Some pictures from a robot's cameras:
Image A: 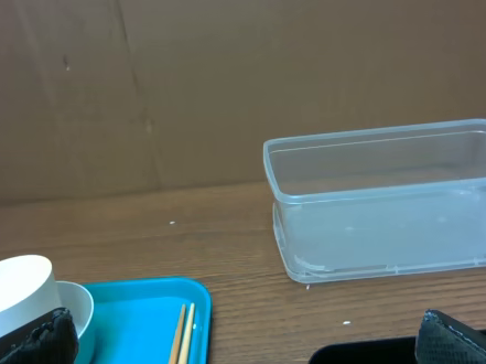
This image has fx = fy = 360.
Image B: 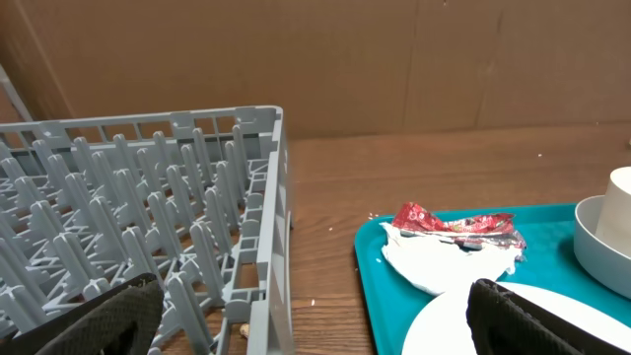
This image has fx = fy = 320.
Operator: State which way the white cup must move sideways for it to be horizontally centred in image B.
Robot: left
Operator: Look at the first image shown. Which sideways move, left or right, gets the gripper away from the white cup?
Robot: right
